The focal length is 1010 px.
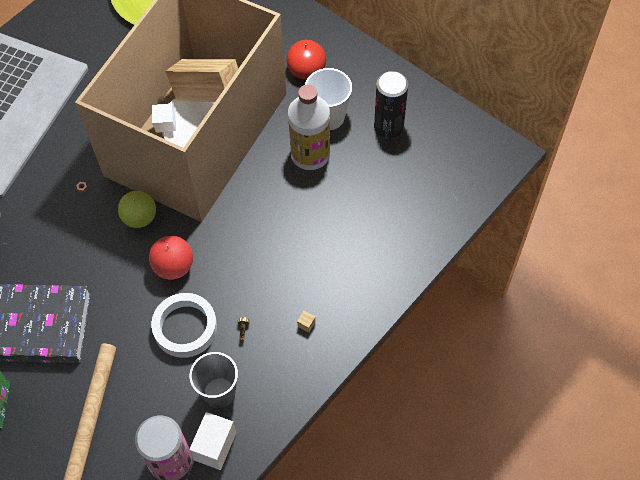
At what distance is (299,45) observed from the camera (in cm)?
180.9

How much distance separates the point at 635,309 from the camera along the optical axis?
228.6 centimetres

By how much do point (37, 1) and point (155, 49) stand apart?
0.371 metres

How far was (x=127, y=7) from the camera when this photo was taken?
1.923 m

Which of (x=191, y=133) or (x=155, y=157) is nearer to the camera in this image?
(x=155, y=157)

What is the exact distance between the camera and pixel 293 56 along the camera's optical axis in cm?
180.6

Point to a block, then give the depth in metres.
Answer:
(200, 78), 1.717 metres

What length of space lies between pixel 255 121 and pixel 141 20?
0.258 m

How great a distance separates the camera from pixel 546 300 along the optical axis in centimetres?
229.9

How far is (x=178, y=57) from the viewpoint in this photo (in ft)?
5.977

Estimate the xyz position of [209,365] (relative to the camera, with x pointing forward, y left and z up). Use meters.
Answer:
(1.542, 0.169, -0.192)

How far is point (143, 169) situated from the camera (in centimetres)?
165.2

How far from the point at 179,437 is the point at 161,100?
680 millimetres

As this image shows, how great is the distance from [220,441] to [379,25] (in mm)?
823

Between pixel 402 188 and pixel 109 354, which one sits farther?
pixel 402 188

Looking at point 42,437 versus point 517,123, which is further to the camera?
point 517,123

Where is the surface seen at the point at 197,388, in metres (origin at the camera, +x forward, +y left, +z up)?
(1.518, 0.184, -0.223)

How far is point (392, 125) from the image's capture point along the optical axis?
1.748 m
